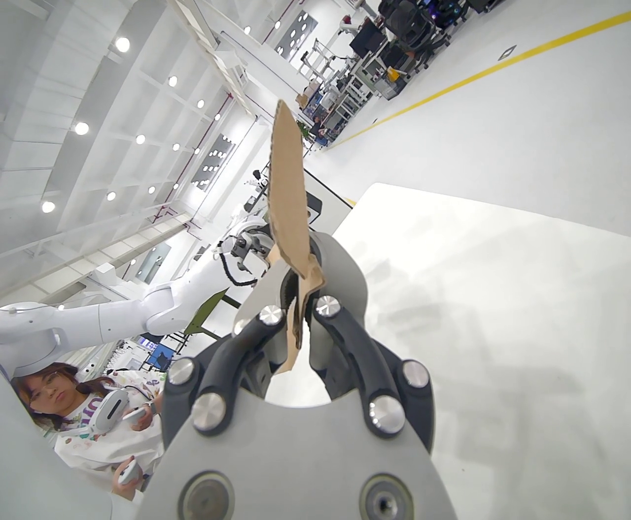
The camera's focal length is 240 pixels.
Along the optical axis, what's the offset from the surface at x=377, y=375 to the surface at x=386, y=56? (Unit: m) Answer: Roughly 2.34 metres
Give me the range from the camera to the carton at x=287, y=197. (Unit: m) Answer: Roughly 0.09 metres
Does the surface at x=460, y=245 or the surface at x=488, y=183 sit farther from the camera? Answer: The surface at x=488, y=183
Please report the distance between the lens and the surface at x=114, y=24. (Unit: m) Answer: Roughly 3.18 metres
